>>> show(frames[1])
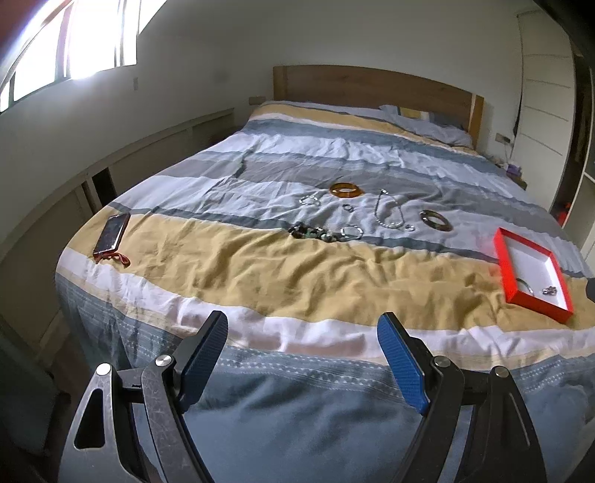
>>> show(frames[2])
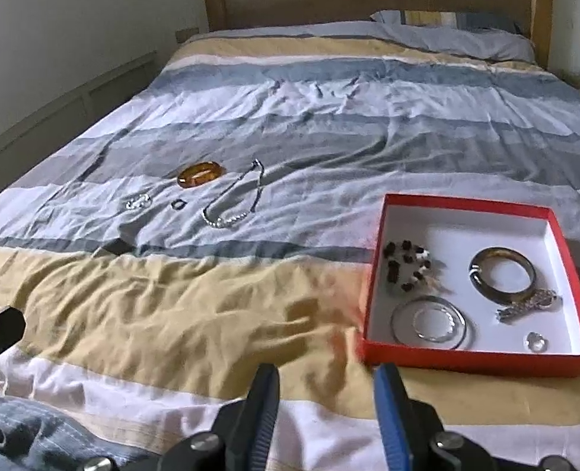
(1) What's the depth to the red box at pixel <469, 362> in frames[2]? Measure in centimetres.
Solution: 24.3 centimeters
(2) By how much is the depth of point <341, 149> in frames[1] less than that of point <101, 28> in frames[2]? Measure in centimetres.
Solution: 75.9 centimeters
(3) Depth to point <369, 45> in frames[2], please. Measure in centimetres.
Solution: 132.7 centimeters
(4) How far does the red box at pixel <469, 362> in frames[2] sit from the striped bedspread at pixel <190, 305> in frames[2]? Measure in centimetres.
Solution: 26.5 centimeters
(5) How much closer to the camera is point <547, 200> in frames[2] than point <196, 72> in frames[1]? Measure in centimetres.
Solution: 79.4 centimeters
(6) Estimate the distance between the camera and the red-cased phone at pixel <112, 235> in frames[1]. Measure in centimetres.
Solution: 40.3 centimeters
